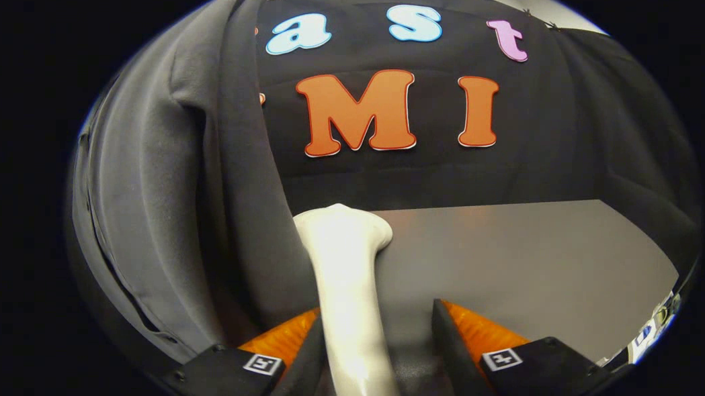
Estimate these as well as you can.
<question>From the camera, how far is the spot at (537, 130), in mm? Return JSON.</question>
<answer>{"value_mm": 619}</answer>
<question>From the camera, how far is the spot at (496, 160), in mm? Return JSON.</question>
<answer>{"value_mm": 711}</answer>
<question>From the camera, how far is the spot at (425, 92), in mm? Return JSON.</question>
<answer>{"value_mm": 623}</answer>
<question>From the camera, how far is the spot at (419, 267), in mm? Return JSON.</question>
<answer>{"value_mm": 218}</answer>
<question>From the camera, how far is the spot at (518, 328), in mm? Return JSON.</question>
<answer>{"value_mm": 112}</answer>
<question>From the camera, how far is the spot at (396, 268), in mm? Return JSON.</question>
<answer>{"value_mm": 223}</answer>
